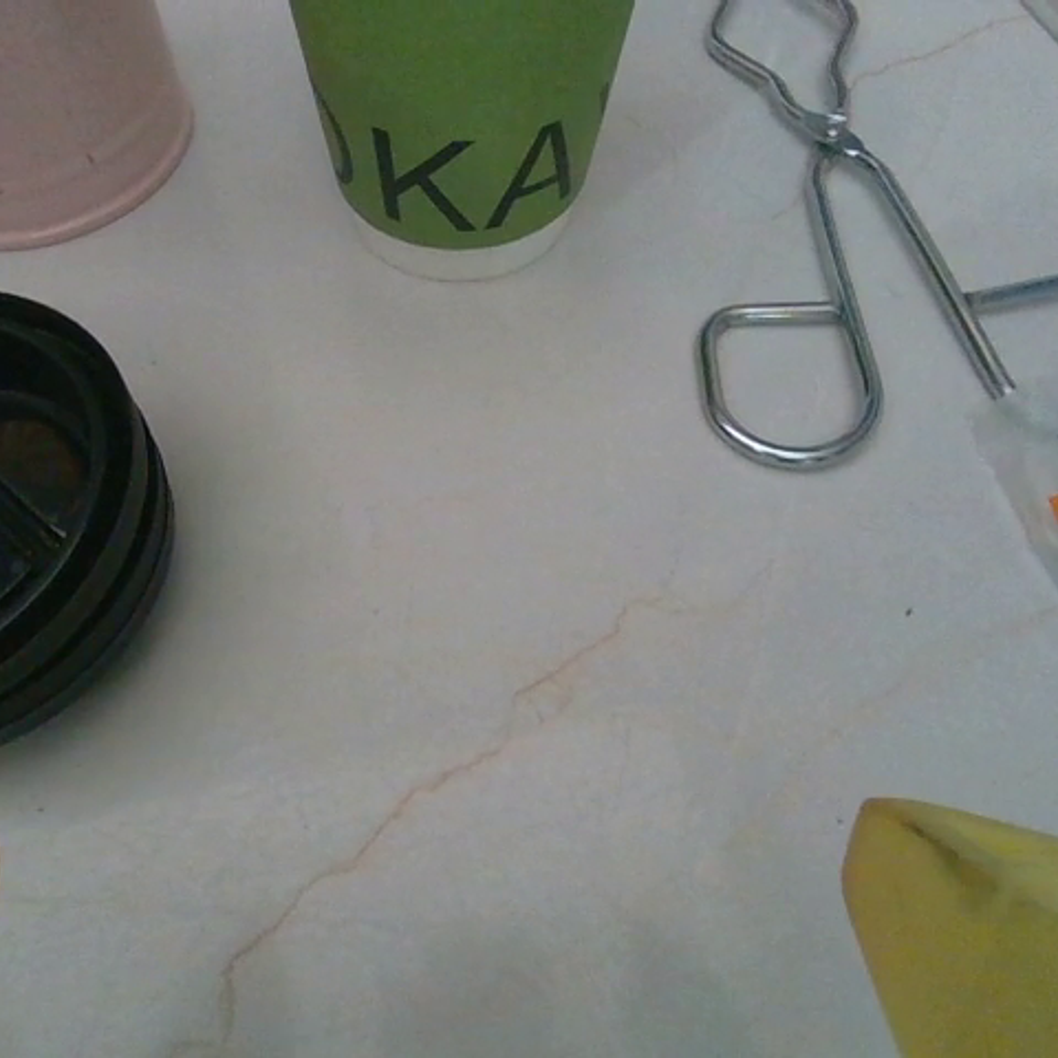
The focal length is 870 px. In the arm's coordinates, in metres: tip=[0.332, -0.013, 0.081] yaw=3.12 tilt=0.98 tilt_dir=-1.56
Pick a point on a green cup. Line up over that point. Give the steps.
Green cup: at (461, 109)
Going straight down, the gripper lands at: (436, 908)
Error right in the image ≈ 0.007 m
Error up in the image ≈ 0.143 m
Image right, in the arm's axes = (cos(yaw), sin(yaw)) = (cos(3.12), sin(3.12)) = (-1.000, 0.022)
Image up, in the arm's axes = (-sin(yaw), cos(yaw)) = (-0.022, -1.000)
Move = error right × image right + error up × image up = 0.007 × (-1.000, 0.022) + 0.143 × (-0.022, -1.000) = (-0.010, -0.143) m
Goal = tip + move = (0.332, -0.013) + (-0.010, -0.143) = (0.322, -0.156) m
Distance to move = √((-0.010)² + (-0.143)²) = 0.143 m
Lined up to begin with (within 0.02 m)? 0.143 ≥ 0.02, so no
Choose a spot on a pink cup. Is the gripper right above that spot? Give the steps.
Pink cup: at (20, 122)
Going straight down, the gripper lands at: (436, 908)
Error right in the image ≈ -0.099 m
Error up in the image ≈ 0.172 m
Image right, in the arm's axes = (cos(yaw), sin(yaw)) = (cos(3.12), sin(3.12)) = (-1.000, 0.022)
Image up, in the arm's axes = (-sin(yaw), cos(yaw)) = (-0.022, -1.000)
Move = error right × image right + error up × image up = -0.099 × (-1.000, 0.022) + 0.172 × (-0.022, -1.000) = (0.095, -0.174) m
Goal = tip + move = (0.332, -0.013) + (0.095, -0.174) = (0.427, -0.187) m
Distance to move = √(0.095² + (-0.174)²) = 0.198 m
Lined up (within 0.02 m)? 0.198 ≥ 0.02, so no
